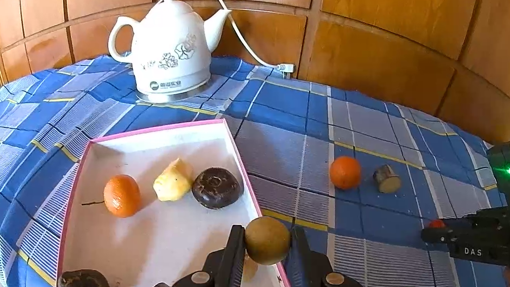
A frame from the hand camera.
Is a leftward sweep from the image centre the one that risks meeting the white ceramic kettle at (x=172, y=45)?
Yes
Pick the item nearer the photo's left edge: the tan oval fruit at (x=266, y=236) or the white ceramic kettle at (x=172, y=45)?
The white ceramic kettle
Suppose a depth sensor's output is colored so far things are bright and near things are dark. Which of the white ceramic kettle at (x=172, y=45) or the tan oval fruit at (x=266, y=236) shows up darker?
The tan oval fruit
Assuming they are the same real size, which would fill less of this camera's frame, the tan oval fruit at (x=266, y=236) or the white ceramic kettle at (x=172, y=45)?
The white ceramic kettle
